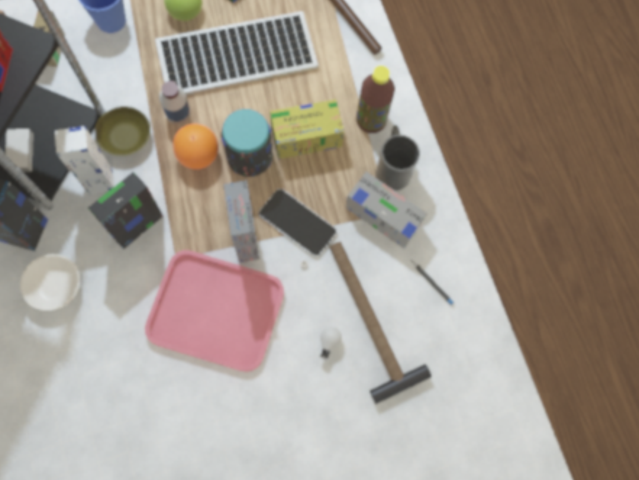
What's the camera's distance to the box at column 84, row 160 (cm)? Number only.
129

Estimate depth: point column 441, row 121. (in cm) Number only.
237

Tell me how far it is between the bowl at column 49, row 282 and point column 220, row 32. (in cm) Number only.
58

